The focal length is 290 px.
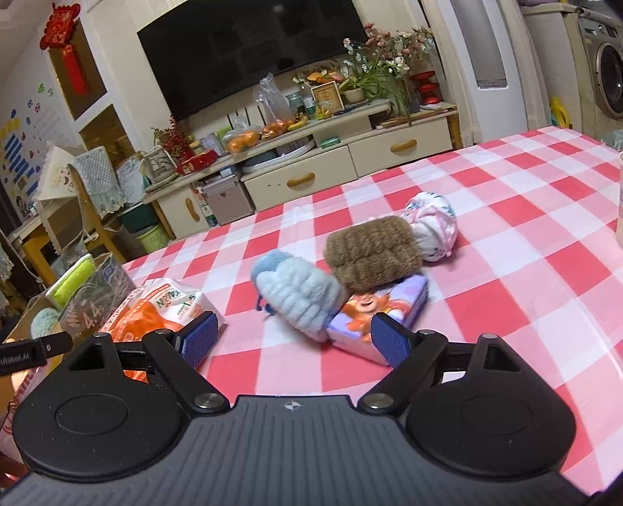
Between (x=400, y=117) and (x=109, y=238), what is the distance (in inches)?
63.69

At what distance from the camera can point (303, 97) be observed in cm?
129.2

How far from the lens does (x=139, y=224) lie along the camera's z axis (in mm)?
1541

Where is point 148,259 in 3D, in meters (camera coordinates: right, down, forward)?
(-0.311, 0.021, 0.563)

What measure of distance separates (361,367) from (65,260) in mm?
1887

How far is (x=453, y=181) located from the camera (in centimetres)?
36.9

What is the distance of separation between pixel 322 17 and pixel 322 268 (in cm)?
137.6

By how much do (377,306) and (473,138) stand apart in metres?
1.295

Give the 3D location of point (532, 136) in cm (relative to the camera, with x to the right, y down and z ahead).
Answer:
(45.7, -21.8, 39.6)

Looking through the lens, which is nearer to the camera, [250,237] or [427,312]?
[427,312]

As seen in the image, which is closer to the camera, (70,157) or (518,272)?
(518,272)

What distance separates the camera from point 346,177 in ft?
4.211

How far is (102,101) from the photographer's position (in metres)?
1.358

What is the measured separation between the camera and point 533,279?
187mm

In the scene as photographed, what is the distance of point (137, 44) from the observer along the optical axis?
3.895 feet

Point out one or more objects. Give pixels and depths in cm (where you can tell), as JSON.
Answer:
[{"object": "cream TV cabinet", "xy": [351, 156], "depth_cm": 123.7}, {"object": "brown furry roll", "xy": [370, 257], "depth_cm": 21.8}, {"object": "dark television", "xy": [249, 51], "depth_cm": 119.7}, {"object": "light blue fuzzy mitten", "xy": [300, 292], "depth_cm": 21.3}, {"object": "purple tissue pack", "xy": [386, 308]}]

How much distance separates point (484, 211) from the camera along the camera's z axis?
0.950 ft

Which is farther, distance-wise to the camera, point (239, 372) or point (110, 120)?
point (110, 120)
